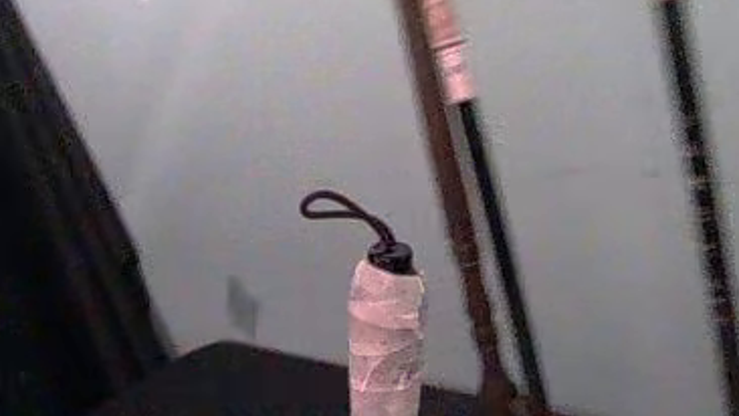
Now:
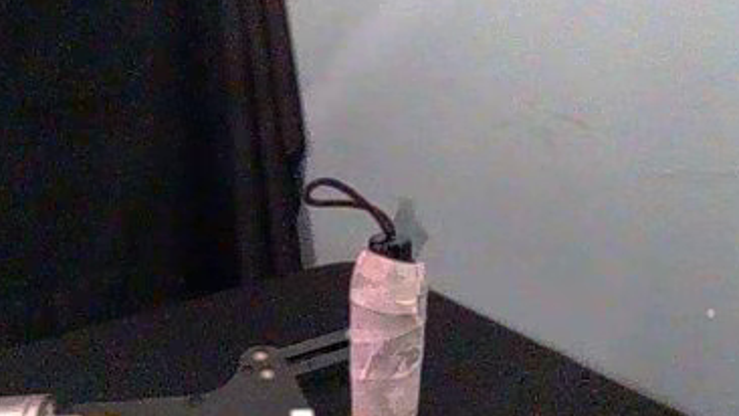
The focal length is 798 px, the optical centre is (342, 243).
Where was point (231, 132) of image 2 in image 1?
[61, 260]
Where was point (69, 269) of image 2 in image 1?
out of view
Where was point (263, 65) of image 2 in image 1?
[73, 191]
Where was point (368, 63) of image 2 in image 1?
[162, 167]
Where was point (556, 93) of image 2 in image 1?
[311, 159]
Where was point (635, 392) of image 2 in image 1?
[452, 391]
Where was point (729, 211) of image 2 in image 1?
hidden
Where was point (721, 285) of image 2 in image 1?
hidden
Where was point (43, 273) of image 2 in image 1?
out of view
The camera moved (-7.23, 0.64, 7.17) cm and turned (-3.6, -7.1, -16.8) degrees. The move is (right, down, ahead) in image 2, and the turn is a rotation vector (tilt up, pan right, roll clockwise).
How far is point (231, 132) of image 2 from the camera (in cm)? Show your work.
In image 1: (61, 260)
Lens distortion: small
Without the rotation = (61, 260) rotated by (3.6, 7.1, 16.8) degrees = (180, 145)
Disparity in x = 180 - 231 = -51 px
Pixels from centre = 180 - 342 = -162 px
Depth = (focal length · move right - pixels from centre · move ahead) / disparity = (798 · (-7.23) - (-162) · 7.17) / (-51) = (-5769.54 - (-1161.54)) / (-51) = -4608 / (-51) = 90.4 cm
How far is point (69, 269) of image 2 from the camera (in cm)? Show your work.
In image 1: out of view, so can't triangulate
Depth by eye ≈ 86.2 cm
